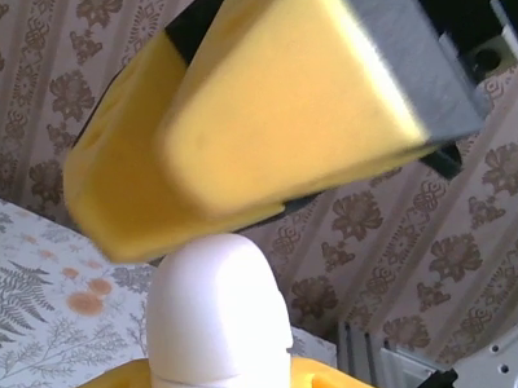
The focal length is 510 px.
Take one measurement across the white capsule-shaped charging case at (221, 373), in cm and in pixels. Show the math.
Actual span ≈ 2.0 cm
Edge pixels: (150, 373), (289, 373)
Span in pixels = 289 - 150 = 139 px
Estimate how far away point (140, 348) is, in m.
0.531
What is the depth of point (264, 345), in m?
0.068
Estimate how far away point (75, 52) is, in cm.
68.1
